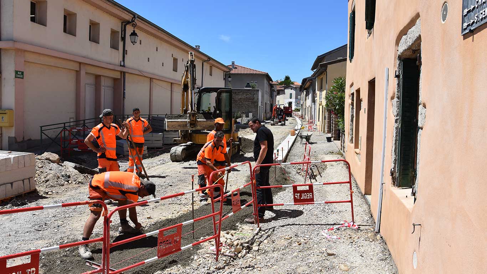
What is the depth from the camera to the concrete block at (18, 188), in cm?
817.2
